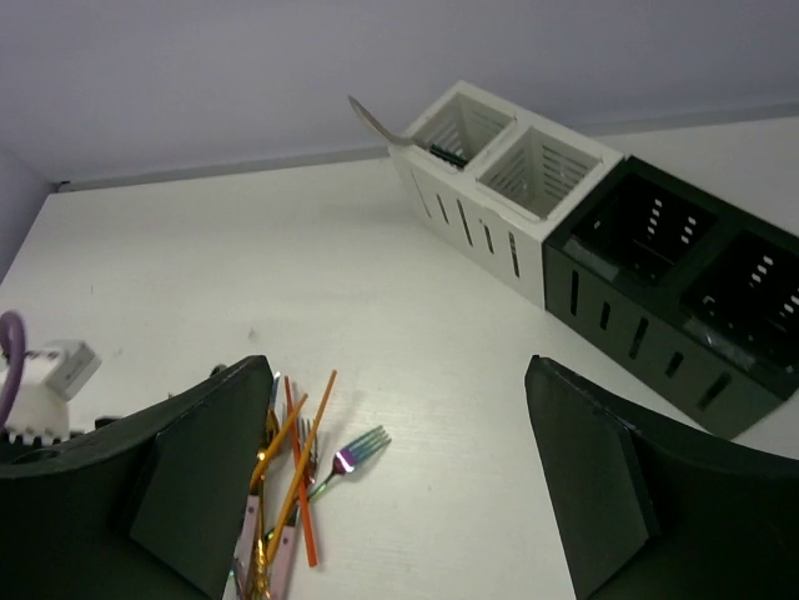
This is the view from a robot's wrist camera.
Hit the black caddy @ <674, 294> sideways toward the nearest side edge of the frame. Which way is that, left or right?

right

If this photo were rotated 90 degrees clockwise, would the iridescent fork @ <356, 450> be above or below the black caddy @ <674, 294>?

above

